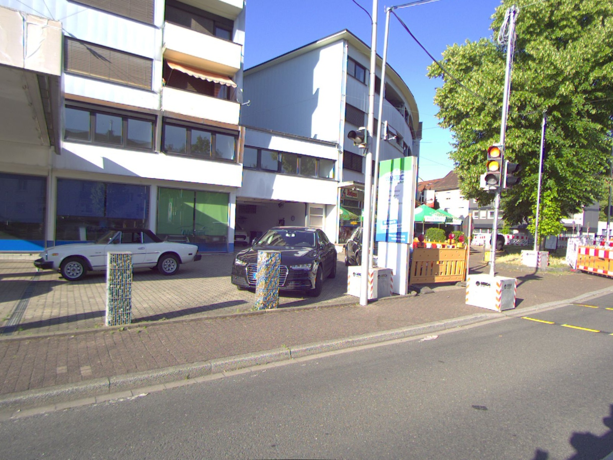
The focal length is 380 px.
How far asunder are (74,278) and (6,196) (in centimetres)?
711

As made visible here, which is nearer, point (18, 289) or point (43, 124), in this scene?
point (18, 289)

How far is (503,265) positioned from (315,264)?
1085 cm

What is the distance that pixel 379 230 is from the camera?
30.0 feet

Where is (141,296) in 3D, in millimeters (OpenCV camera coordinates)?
(-3177, 1227, 7176)

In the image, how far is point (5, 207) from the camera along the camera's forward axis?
13418 mm

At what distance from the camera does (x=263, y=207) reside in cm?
2567

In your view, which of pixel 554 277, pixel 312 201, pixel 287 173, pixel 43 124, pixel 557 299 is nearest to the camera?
pixel 557 299

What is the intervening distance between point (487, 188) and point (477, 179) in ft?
1.02

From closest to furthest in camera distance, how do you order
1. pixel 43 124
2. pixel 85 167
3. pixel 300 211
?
pixel 43 124 → pixel 85 167 → pixel 300 211

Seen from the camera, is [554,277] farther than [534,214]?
No

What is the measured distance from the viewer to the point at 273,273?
650cm

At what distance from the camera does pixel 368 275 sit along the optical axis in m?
7.95

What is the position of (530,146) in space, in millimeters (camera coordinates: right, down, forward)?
(9517, -3410, 16370)

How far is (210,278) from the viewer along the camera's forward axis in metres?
9.43

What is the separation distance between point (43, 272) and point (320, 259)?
759cm

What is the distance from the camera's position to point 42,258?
8.79 meters

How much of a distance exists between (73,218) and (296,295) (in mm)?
11280

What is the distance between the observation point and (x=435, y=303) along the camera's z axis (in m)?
7.58

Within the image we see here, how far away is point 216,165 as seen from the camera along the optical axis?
1692 cm

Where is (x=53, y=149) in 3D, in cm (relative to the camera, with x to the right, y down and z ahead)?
(-921, -281, 1350)

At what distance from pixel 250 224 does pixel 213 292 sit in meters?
19.0

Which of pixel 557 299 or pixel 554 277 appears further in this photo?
pixel 554 277
